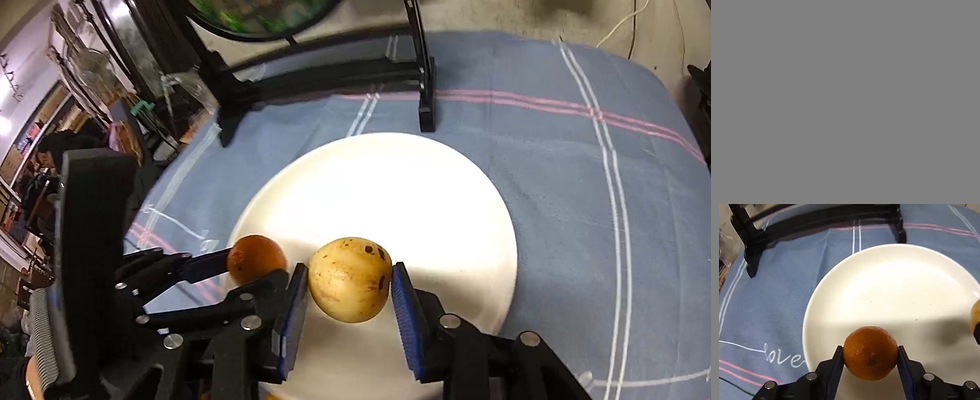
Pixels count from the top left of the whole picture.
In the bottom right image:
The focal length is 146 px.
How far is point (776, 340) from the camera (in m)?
0.17
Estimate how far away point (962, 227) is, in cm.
27.4
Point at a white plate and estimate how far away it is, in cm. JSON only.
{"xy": [893, 284], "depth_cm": 20.5}
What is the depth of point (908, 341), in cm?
17.1
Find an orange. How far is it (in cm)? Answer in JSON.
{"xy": [871, 353], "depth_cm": 9.8}
